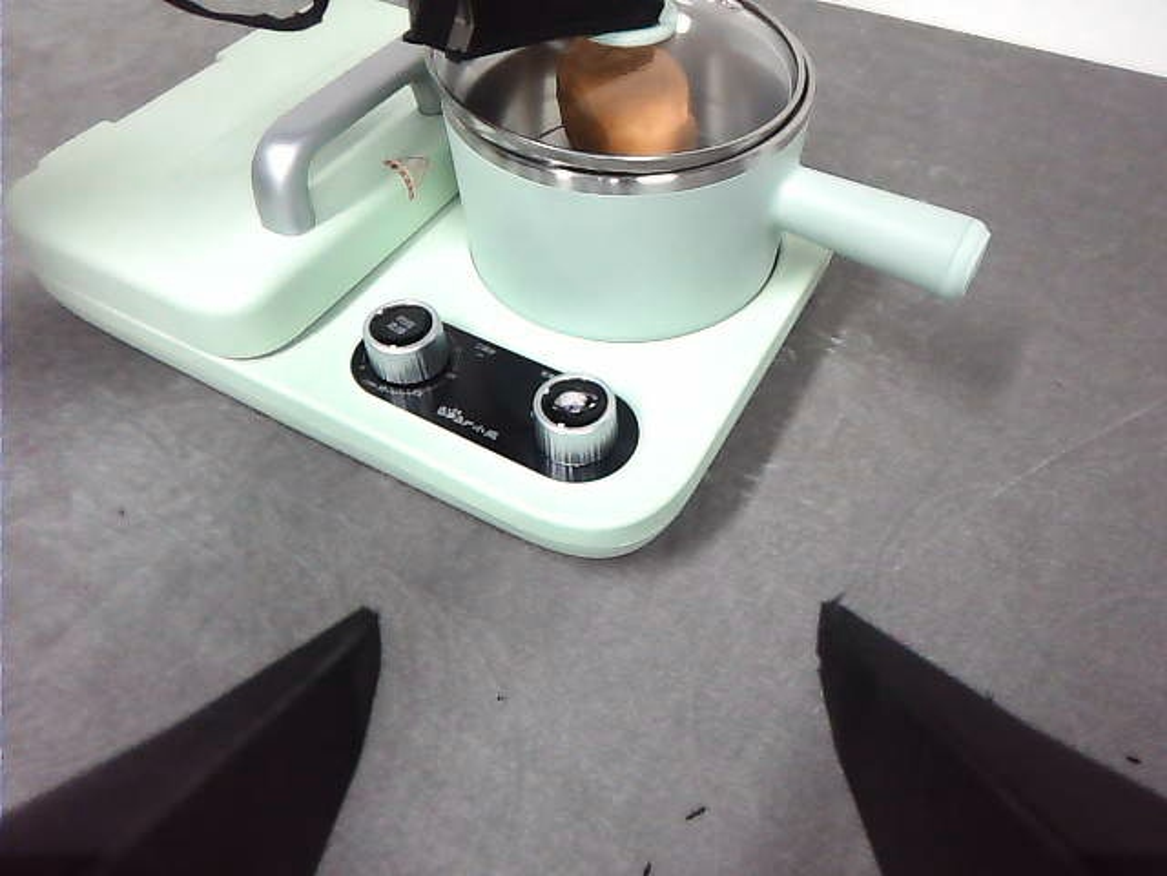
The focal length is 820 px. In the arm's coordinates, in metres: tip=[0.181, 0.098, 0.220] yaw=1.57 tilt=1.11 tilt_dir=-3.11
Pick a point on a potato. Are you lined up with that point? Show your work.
Potato: at (628, 93)
Going straight down, the gripper lands: below the image
Offset right in the image ~ 0.008 m
Offset up in the image ~ 0.276 m
Image right, in the arm's axes = (cos(yaw), sin(yaw)) = (cos(1.57), sin(1.57)) = (0.001, 1.000)
Image up, in the arm's axes = (-sin(yaw), cos(yaw)) = (-1.000, 0.001)
Move = offset right * image right + offset up * image up = 0.008 * (0.001, 1.000) + 0.276 * (-1.000, 0.001) = (-0.276, 0.008) m
Goal = tip + move = (0.181, 0.098) + (-0.276, 0.008) = (-0.095, 0.106) m
Distance to move = sqrt((-0.276)**2 + 0.008**2) = 0.276 m
Lined up (within 0.02 m)? 0.276 >= 0.02, so no
